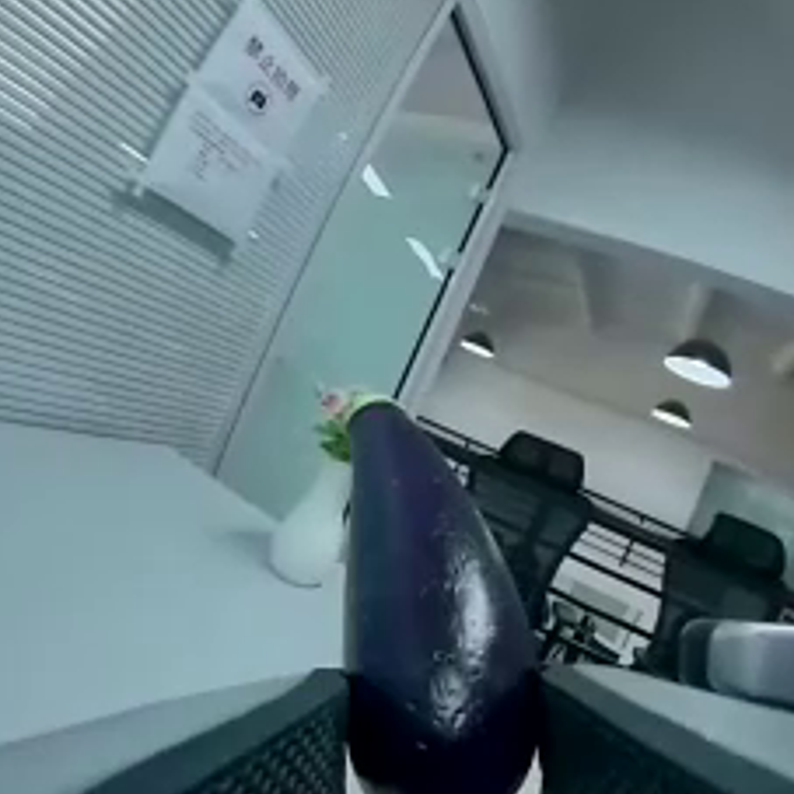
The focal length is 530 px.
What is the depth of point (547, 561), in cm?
203.6
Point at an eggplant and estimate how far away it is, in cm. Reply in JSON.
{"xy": [438, 638], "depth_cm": 10.1}
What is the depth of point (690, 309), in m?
4.694
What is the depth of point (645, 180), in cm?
242.9
